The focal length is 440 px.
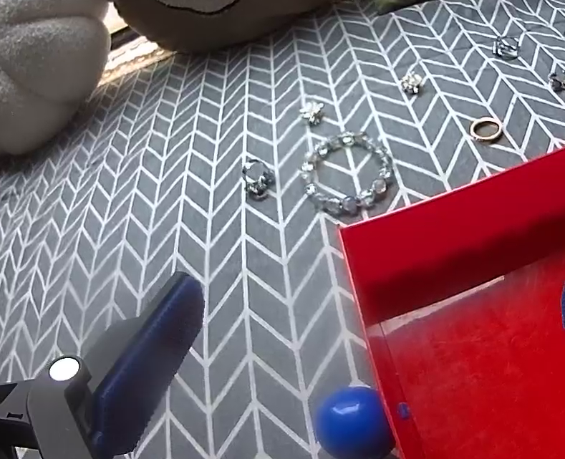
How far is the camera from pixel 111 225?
0.366m

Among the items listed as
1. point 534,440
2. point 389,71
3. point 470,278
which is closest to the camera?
point 534,440

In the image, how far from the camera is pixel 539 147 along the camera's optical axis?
254mm

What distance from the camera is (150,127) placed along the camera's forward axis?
449 mm

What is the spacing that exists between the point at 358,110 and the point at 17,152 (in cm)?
46.1

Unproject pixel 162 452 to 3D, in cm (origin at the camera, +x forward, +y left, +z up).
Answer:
(22.3, 7.3, -12.8)

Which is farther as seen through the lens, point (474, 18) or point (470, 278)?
point (474, 18)

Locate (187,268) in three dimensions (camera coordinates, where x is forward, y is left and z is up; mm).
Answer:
(302, 66, -28)

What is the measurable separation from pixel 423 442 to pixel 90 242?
302 millimetres

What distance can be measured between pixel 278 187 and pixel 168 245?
0.308 ft

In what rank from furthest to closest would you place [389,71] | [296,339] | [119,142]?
[119,142] > [389,71] > [296,339]

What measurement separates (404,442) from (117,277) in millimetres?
247

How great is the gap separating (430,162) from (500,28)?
7.55 inches

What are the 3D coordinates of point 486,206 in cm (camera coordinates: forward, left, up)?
(20.4, -10.2, 1.0)

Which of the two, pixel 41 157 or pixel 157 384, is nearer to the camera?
pixel 157 384

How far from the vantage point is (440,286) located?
22.3 cm

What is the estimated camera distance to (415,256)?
0.224 m

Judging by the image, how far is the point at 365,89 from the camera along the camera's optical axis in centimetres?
36.1

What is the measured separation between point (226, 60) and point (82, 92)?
0.664 feet

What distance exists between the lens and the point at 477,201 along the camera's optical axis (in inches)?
7.92

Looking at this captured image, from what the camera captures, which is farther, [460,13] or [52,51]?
[52,51]

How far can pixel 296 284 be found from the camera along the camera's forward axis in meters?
0.263

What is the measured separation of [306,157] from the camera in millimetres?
328
